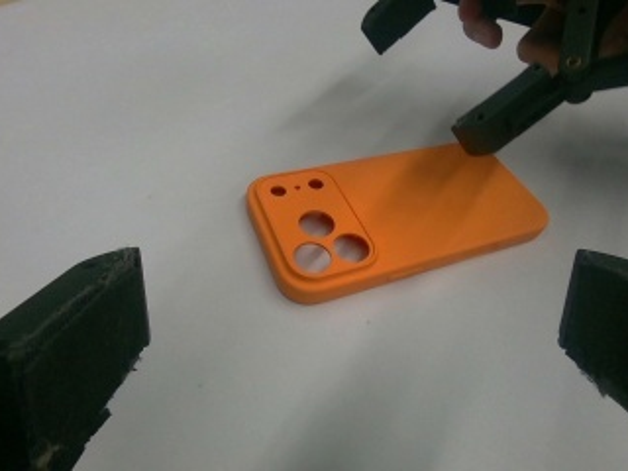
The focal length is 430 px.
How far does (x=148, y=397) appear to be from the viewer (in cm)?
15.6

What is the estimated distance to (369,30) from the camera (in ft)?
0.77

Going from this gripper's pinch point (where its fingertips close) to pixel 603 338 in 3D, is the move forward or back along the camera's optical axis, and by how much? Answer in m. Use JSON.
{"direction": "back", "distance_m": 0.040}

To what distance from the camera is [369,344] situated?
0.587 feet

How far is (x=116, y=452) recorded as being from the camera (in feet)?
0.47

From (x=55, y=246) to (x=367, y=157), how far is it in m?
0.17

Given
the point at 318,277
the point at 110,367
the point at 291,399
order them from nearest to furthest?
the point at 110,367 < the point at 291,399 < the point at 318,277

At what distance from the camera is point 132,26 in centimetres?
33.4

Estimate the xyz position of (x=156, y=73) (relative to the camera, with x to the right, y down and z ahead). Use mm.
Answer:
(-109, -112, 294)

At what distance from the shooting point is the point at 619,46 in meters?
0.16

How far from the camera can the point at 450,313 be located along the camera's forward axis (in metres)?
0.19

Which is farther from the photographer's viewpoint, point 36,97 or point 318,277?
point 36,97

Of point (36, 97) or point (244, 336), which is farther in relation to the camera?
point (36, 97)

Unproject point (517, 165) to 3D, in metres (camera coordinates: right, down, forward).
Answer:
(0.130, -0.045, 0.271)

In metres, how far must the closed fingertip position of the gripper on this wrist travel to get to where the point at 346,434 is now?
0.08

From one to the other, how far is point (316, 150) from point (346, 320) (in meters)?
0.12

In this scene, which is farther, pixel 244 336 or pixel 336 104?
pixel 336 104

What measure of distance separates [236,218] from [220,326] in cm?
6.0

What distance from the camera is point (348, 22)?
1.238 ft

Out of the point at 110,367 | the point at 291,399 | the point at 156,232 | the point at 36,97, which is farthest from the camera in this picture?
the point at 36,97

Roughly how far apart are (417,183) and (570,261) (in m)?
0.09

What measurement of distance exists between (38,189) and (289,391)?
0.16 m

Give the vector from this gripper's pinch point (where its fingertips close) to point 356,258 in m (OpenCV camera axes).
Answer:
(0.009, 0.003, 0.083)

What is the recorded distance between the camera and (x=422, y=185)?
231mm

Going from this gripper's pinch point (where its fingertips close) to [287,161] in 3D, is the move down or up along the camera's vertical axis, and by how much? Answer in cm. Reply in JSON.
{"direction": "up", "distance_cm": 5.0}

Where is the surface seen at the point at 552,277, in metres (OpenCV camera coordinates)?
(0.121, 0.021, 0.214)

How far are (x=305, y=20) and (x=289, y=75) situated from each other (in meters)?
0.09
